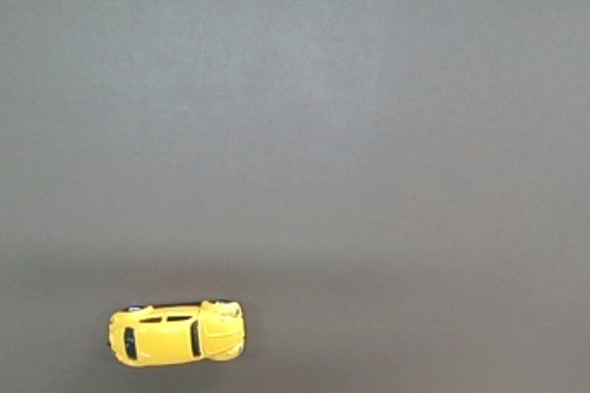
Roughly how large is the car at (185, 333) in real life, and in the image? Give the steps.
True size ≈ 10.6 cm
Edge pixels: (108, 339), (244, 329)
Size in pixels = √((244 - 108)² + (339 - 329)²) = 136 px
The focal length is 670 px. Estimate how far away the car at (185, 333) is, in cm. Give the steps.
Distance from the camera = focal length · true size / size in pixels = 670 · 10.6 / 136 = 52.2 cm
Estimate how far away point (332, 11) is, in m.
0.513
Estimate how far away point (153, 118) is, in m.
0.514
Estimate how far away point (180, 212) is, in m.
0.529
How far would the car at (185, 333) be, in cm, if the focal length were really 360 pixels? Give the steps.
Distance from the camera = focal length · true size / size in pixels = 360 · 10.6 / 136 = 28.1 cm
